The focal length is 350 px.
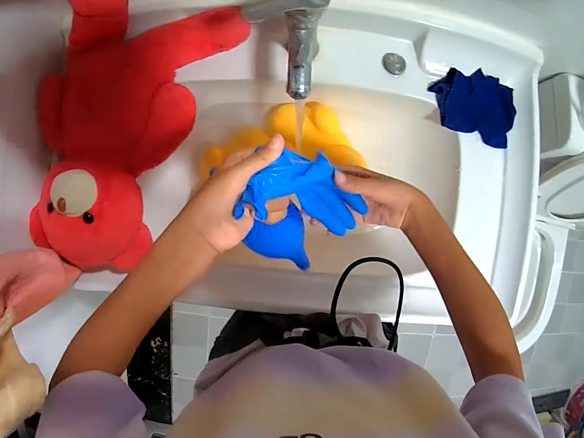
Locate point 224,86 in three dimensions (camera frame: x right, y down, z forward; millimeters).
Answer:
(-113, -235, 587)

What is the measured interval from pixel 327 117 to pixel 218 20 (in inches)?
9.18

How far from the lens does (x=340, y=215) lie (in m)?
0.382

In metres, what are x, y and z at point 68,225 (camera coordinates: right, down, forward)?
(-0.302, 0.005, 0.412)

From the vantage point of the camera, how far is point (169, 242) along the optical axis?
0.275 metres

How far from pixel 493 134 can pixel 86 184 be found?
613 mm

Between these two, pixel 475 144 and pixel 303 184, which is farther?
pixel 475 144

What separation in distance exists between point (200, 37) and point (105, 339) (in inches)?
15.54

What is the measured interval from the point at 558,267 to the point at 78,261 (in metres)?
1.215

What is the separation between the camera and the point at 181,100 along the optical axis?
0.431 metres

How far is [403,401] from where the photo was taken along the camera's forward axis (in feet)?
0.830

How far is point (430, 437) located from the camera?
203 mm

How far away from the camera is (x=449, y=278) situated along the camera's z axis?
34.0cm

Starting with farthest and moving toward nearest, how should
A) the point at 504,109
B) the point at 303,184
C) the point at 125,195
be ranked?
the point at 504,109 → the point at 125,195 → the point at 303,184

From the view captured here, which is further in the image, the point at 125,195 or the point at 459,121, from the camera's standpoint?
the point at 459,121

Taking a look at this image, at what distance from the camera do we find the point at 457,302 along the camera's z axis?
330mm

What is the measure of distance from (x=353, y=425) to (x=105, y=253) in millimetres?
394

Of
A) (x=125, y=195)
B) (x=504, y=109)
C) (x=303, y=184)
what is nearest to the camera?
(x=303, y=184)

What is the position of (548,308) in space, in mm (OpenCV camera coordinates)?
(811, 257, 864)

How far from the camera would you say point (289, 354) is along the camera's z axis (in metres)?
0.338

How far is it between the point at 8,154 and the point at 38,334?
330mm

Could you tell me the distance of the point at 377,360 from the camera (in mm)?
315
